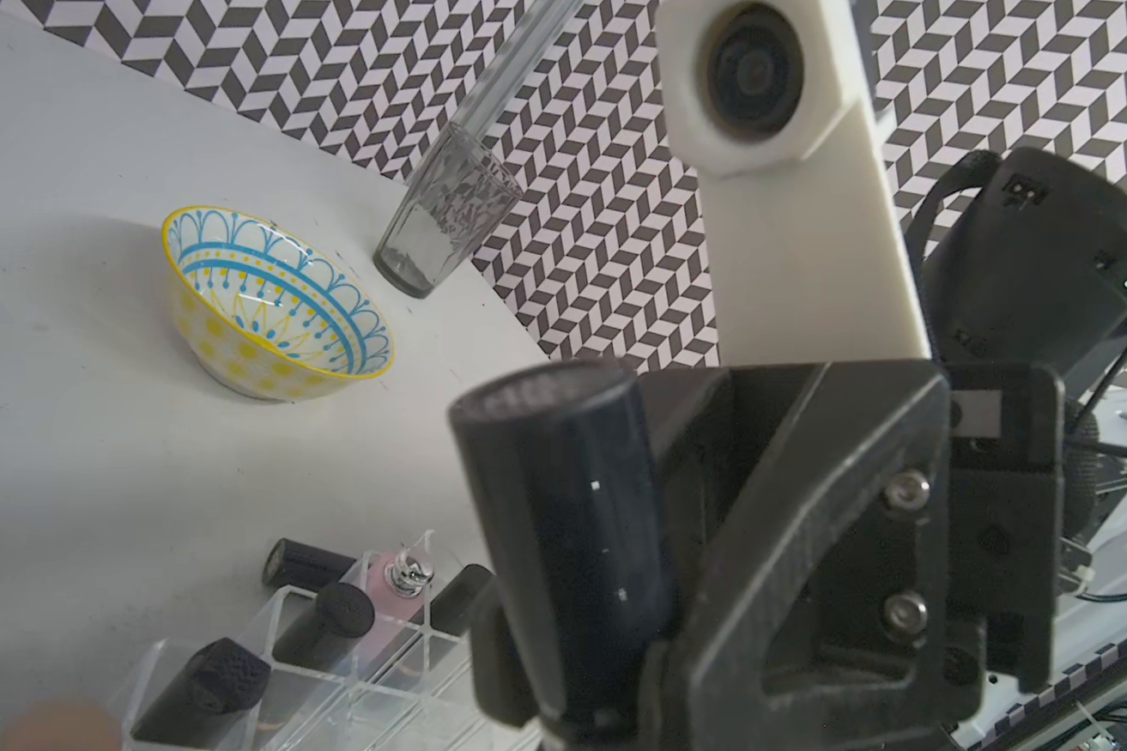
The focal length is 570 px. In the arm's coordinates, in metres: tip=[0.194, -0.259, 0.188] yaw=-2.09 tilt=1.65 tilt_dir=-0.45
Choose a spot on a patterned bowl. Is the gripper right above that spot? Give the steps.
Patterned bowl: pixel (285, 330)
Where the gripper would land: (626, 743)
Gap right in the image ~ -0.159 m
Gap up in the image ~ 0.290 m
Image right, in the arm's axes = (cos(yaw), sin(yaw)) = (cos(-2.09), sin(-2.09)) = (-0.496, -0.868)
Image up, in the arm's axes = (-sin(yaw), cos(yaw)) = (0.868, -0.496)
Move = gap right * image right + gap up * image up = -0.159 * (-0.496, -0.868) + 0.290 * (0.868, -0.496) = (0.331, -0.006) m
New position = tip + move = (0.194, -0.259) + (0.331, -0.006) = (0.525, -0.265) m
Length of the move = sqrt(0.331**2 + (-0.006)**2) = 0.331 m
Lined up (within 0.02 m)? 0.331 >= 0.02, so no
